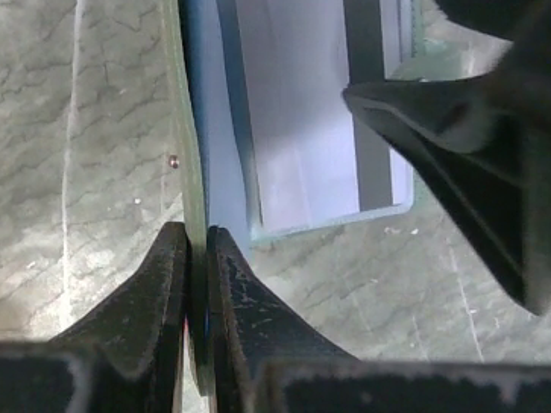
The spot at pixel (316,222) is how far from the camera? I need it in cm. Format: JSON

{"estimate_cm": 21.5}

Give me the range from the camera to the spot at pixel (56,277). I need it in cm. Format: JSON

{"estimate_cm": 21.1}

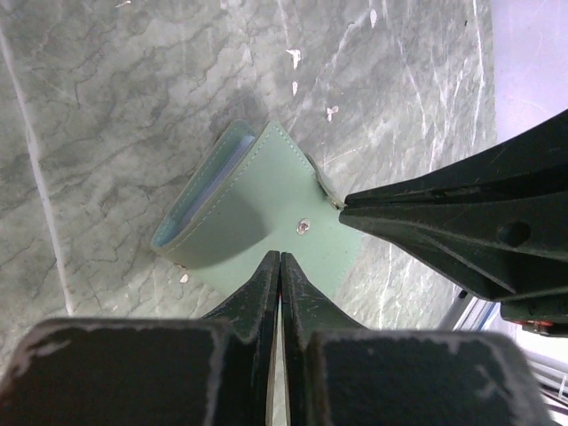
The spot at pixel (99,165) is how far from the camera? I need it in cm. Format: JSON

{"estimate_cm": 13.6}

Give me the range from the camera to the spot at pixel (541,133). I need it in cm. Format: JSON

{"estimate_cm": 11.1}

